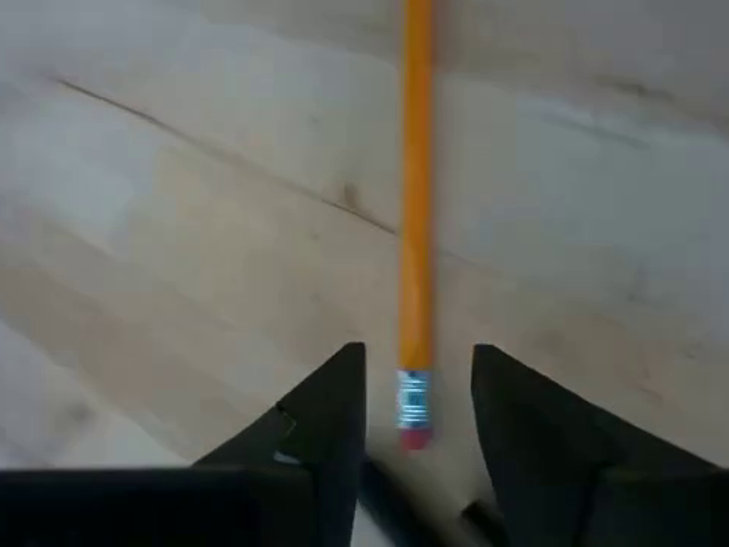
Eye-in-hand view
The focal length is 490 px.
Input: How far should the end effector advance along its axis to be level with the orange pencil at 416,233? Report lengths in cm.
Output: 2.9 centimeters
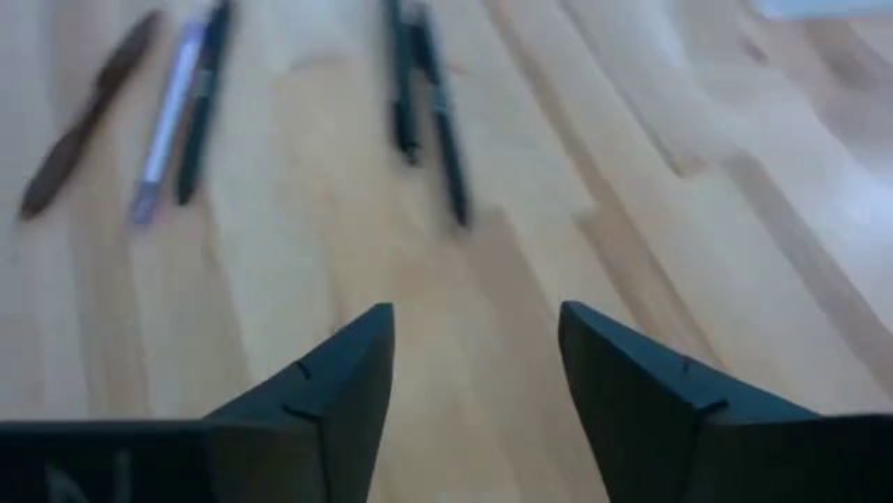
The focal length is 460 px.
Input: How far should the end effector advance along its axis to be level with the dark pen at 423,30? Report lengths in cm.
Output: 19.5 centimeters
